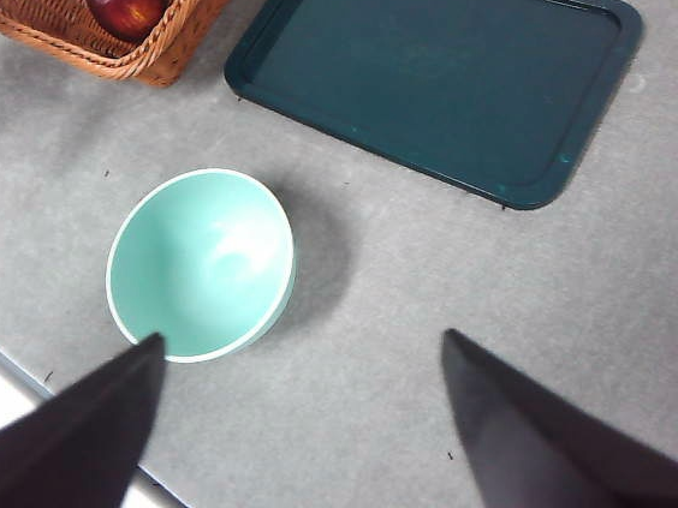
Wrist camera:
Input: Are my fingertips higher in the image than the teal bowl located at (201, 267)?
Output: No
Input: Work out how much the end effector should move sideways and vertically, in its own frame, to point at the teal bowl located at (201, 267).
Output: 2.8 in to the left, 3.9 in down
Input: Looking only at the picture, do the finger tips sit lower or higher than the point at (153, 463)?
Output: Higher
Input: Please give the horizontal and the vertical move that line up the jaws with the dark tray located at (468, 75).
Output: 4.5 in to the right, 1.1 in up
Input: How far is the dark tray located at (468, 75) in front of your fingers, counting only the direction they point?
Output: Roughly 11.3 in
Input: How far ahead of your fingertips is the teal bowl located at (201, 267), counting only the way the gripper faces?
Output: Roughly 9.4 in
